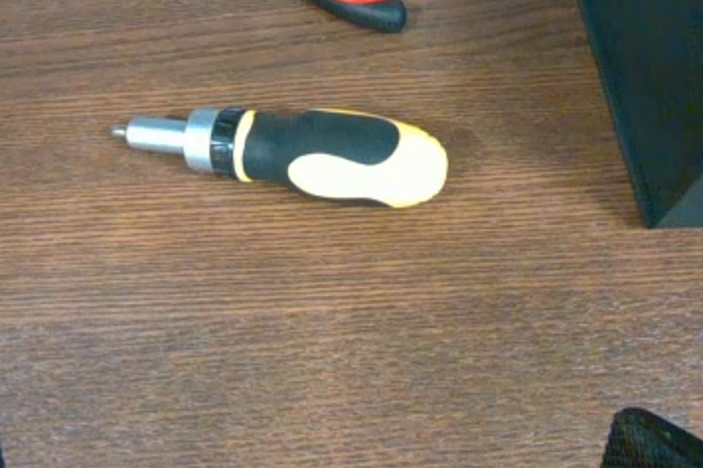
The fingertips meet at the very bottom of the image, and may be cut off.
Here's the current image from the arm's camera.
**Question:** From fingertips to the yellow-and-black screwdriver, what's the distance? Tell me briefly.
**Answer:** Looks like 0.118 m.

